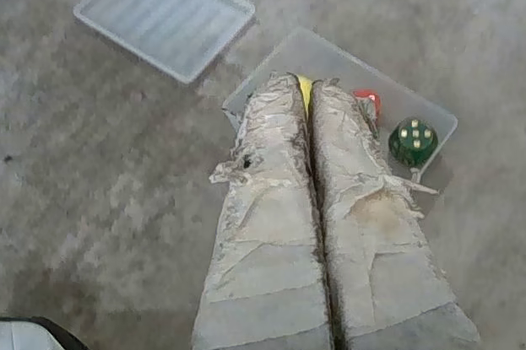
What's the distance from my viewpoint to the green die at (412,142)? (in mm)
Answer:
710 millimeters
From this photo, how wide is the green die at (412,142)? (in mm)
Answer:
61 millimeters
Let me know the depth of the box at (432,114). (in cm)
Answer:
73.3 centimeters
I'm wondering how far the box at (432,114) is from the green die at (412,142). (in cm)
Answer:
5.5 centimeters
